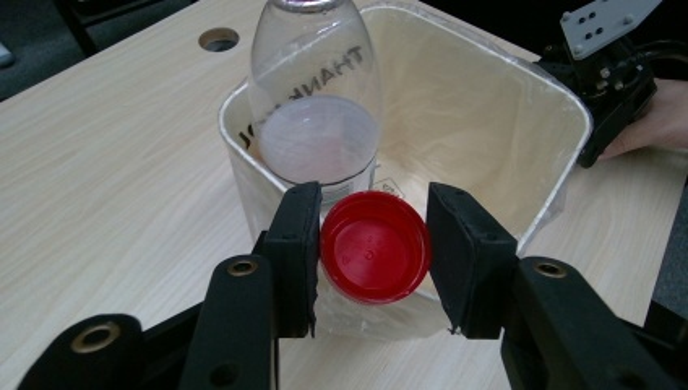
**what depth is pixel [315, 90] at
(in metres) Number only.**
0.140

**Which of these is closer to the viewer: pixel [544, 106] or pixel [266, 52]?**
pixel [266, 52]

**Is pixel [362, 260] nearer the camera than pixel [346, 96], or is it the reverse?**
pixel [362, 260]

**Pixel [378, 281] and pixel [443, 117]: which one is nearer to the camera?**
pixel [378, 281]

